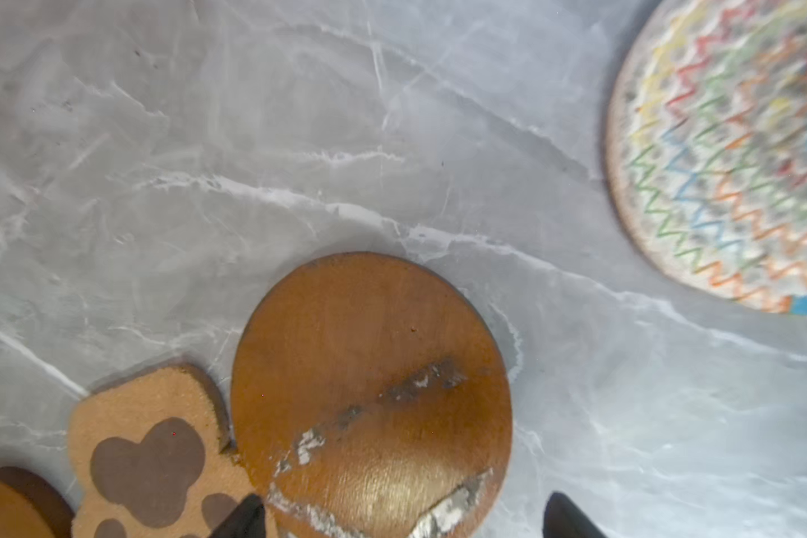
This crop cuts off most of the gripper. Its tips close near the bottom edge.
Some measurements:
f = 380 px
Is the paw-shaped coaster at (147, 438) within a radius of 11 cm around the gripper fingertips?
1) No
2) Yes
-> 1) No
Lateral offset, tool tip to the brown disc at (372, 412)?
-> 1.1 cm left
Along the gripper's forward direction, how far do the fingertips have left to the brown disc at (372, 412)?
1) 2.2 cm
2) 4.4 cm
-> 2) 4.4 cm
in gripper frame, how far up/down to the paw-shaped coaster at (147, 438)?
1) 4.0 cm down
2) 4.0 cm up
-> 1) 4.0 cm down
